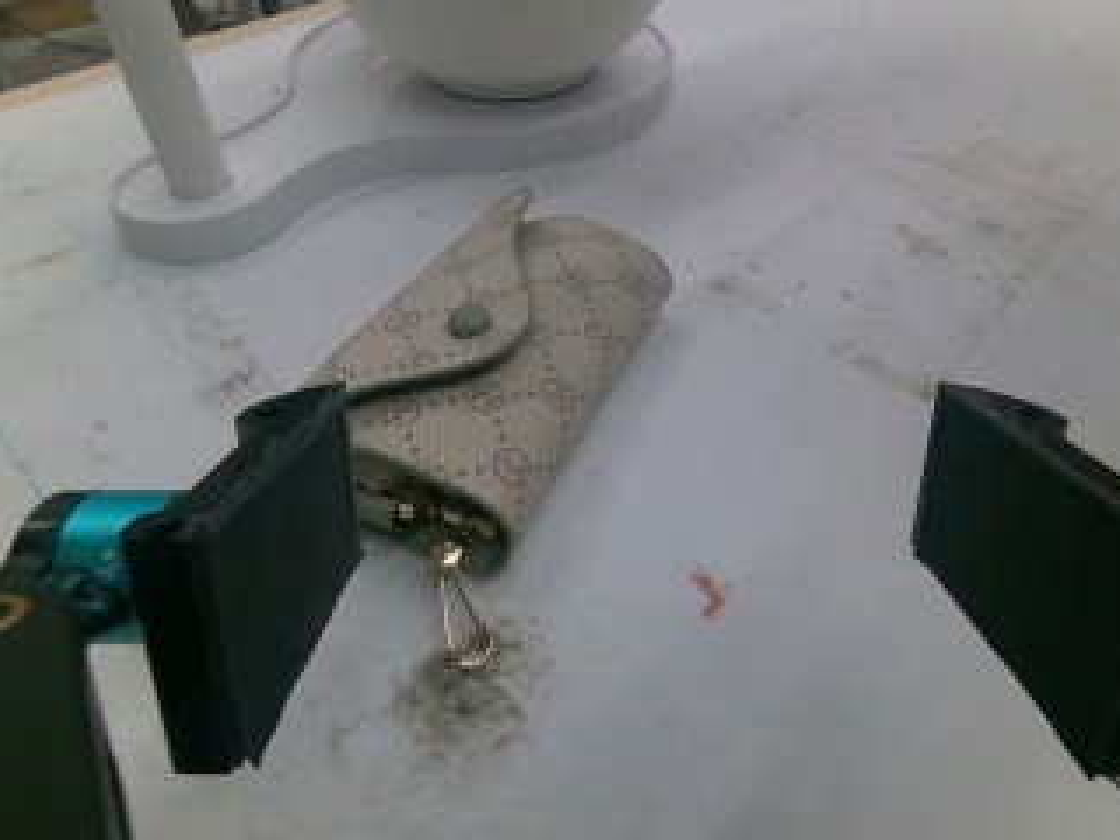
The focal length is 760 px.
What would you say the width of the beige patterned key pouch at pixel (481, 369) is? about 5.8 centimetres
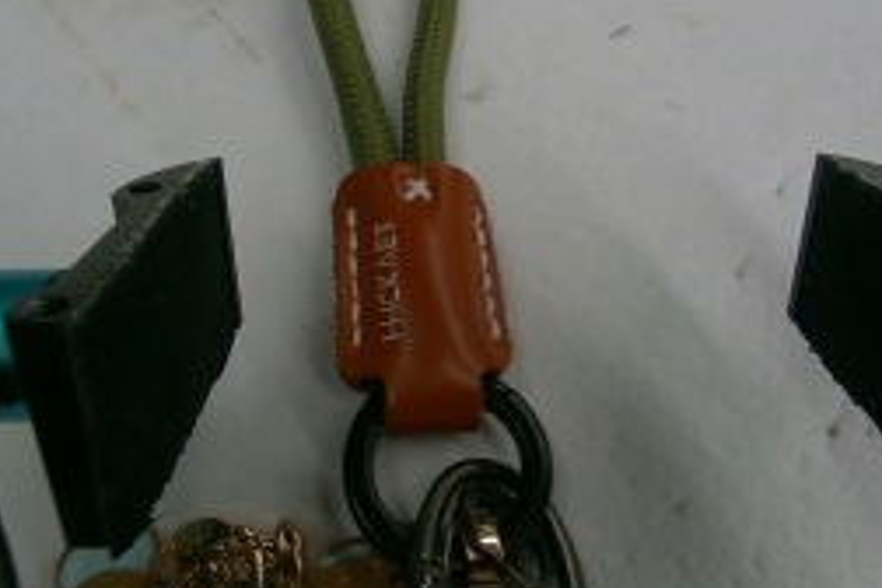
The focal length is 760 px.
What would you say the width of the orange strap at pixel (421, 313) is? about 2.3 centimetres
